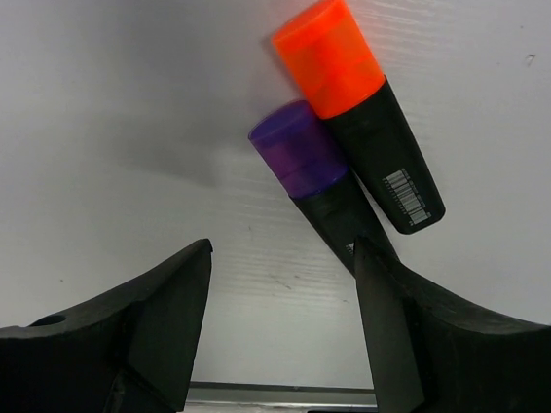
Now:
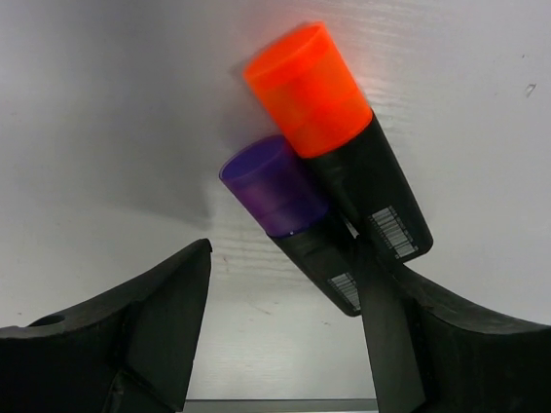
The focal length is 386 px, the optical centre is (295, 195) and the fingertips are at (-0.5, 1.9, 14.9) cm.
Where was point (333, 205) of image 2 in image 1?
[350, 166]
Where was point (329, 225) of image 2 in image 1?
[347, 187]
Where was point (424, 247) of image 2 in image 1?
[437, 215]
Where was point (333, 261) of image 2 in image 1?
[351, 225]
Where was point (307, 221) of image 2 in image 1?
[326, 182]
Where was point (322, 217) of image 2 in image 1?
[341, 179]
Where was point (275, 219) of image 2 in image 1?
[296, 179]
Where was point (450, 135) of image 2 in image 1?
[457, 104]
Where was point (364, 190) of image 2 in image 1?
[378, 151]
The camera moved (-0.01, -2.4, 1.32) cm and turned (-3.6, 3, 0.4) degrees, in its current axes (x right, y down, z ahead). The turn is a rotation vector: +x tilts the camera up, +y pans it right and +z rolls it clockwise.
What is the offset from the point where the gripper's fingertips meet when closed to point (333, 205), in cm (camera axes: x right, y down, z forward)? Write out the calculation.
Match in image 1: (350, 166)
Lens distortion: small
With the camera's turn undone = (350, 166) rotated by (3.6, -3, -0.4) degrees = (330, 141)
Disparity in y = 141 − 205 = -64 px
Pixels from centre = 141 − 195 = -54 px
Depth = (focal length × move down − pixels from centre × move ahead) ÷ disparity = (386 × (-2.4) − (-54) × 1.32) ÷ (-64) = (-926.4 − (-71.28)) ÷ (-64) = -855.12 ÷ (-64) = 13.4 cm
Right of the camera = (x − centre x) × depth ÷ focal length = (333 − 295) × 13.4 ÷ 386 = 1.3 cm
Down from the camera = (y − centre y) × depth ÷ focal length = (205 − 195) × 13.4 ÷ 386 = 0.3 cm
From the fingertips = (right, down, depth) − fingertips = (1.3, 0.3, 13.4) − (-0.5, 1.9, 14.9) = (1.8, -1.6, -1.5) cm
Would the fingertips close on that exact spot? no
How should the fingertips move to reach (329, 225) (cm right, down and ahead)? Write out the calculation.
Match in image 1: (347, 187)
Lens distortion: small
With the camera's turn undone = (347, 187) rotated by (3.6, -3, -0.4) degrees = (327, 162)
Disparity in y = 162 − 225 = -63 px
Pixels from centre = 162 − 195 = -33 px
Depth = (focal length × move down − pixels from centre × move ahead) ÷ disparity = (386 × (-2.4) − (-33) × 1.32) ÷ (-63) = (-926.4 − (-43.56)) ÷ (-63) = -882.84 ÷ (-63) = 14.0 cm
Right of the camera = (x − centre x) × depth ÷ focal length = (329 − 295) × 14.0 ÷ 386 = 1.2 cm
Down from the camera = (y − centre y) × depth ÷ focal length = (225 − 195) × 14.0 ÷ 386 = 1.1 cm
From the fingertips = (right, down, depth) − fingertips = (1.2, 1.1, 14.0) − (-0.5, 1.9, 14.9) = (1.7, -0.8, -0.9) cm
Would the fingertips close on that exact spot? maybe
